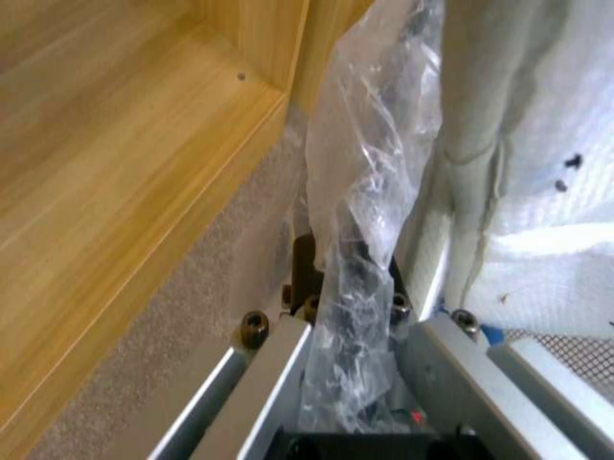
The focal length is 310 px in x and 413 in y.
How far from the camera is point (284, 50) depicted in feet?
1.643

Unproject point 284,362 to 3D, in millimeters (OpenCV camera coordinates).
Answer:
(-5, 25, 79)

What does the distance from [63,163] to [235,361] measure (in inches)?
17.69

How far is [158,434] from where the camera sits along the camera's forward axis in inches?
2.47

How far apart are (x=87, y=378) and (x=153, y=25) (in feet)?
1.406

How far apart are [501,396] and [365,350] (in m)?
0.039

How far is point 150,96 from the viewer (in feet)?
1.550

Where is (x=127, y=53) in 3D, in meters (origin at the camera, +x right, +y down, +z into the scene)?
(-0.284, -0.215, 0.493)

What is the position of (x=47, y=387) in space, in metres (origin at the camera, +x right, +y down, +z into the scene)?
(-0.279, 0.126, 0.334)

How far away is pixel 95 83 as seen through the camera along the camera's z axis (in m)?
0.460

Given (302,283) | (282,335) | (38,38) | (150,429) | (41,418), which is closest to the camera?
(150,429)

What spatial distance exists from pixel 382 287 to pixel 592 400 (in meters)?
0.052

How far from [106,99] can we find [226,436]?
50.9 cm

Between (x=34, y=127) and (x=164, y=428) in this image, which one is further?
(x=34, y=127)

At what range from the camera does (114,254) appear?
0.380 metres

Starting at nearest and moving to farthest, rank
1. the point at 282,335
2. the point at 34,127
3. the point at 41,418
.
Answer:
the point at 282,335 → the point at 41,418 → the point at 34,127

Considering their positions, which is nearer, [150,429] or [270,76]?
[150,429]

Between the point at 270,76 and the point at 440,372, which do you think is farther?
the point at 270,76

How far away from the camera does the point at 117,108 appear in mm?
452

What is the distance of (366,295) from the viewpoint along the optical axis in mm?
98

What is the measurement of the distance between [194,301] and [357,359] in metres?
0.419

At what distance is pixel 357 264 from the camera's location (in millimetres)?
98

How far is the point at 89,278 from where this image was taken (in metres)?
0.365
